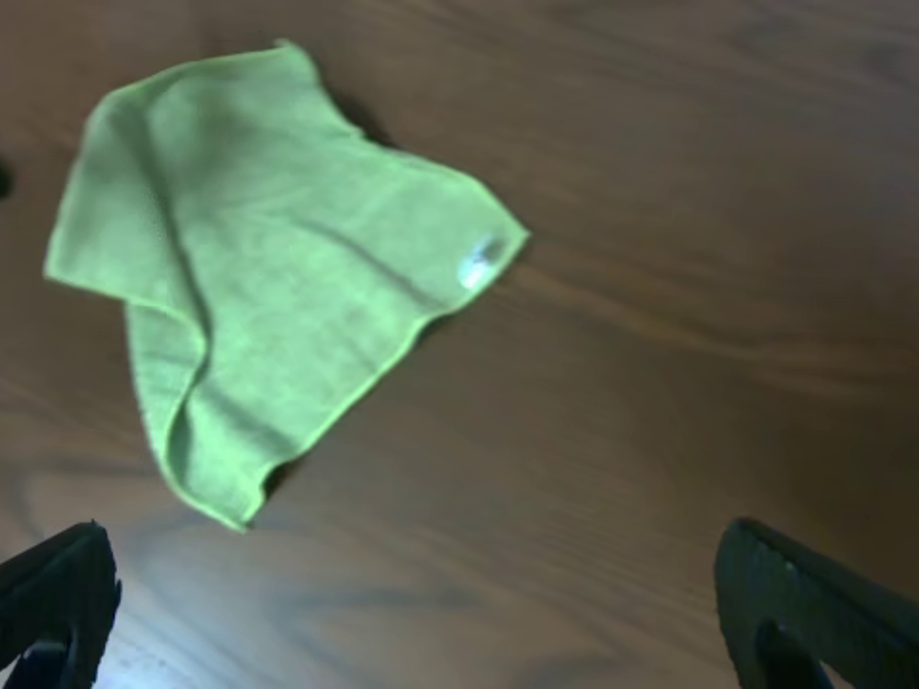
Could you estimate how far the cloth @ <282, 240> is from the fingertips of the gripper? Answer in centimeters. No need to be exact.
36
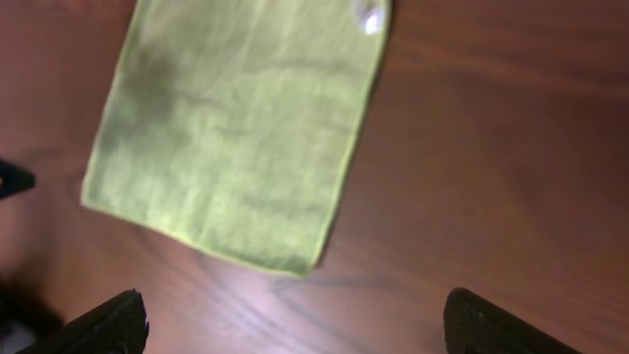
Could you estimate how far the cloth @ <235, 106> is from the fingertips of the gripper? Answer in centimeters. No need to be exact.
29
